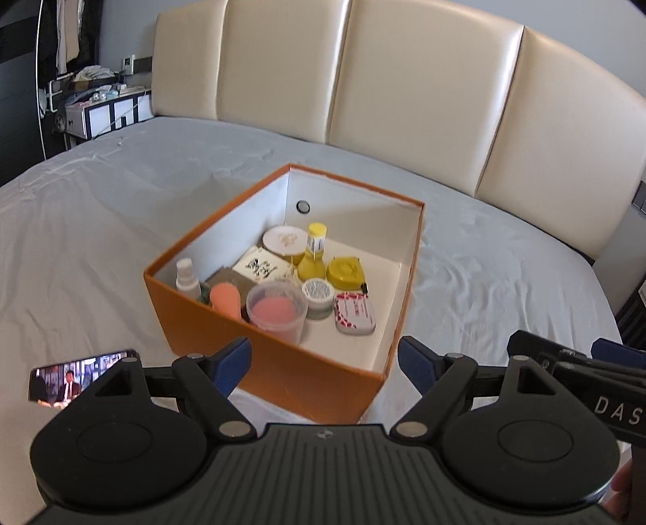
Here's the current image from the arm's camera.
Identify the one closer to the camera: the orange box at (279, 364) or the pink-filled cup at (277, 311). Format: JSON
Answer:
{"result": "orange box"}
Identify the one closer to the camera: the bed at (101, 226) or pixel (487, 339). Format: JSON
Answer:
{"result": "pixel (487, 339)"}
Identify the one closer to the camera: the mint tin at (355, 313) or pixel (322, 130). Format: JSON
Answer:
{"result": "mint tin at (355, 313)"}
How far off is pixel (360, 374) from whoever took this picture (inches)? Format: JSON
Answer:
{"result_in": 7.8}
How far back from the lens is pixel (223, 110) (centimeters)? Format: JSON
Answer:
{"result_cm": 95.4}
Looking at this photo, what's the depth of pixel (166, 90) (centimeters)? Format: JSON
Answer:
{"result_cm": 99.9}
